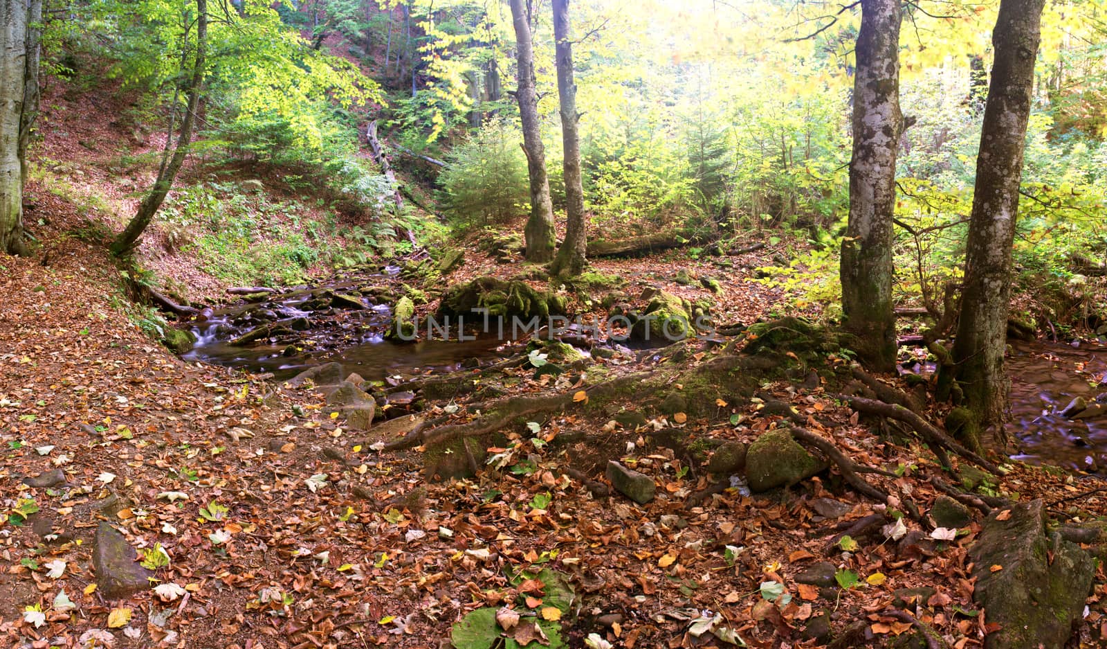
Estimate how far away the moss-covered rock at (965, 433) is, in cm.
468.8
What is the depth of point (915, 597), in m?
2.826
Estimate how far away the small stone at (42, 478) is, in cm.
407.8
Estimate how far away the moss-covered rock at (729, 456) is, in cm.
426.2
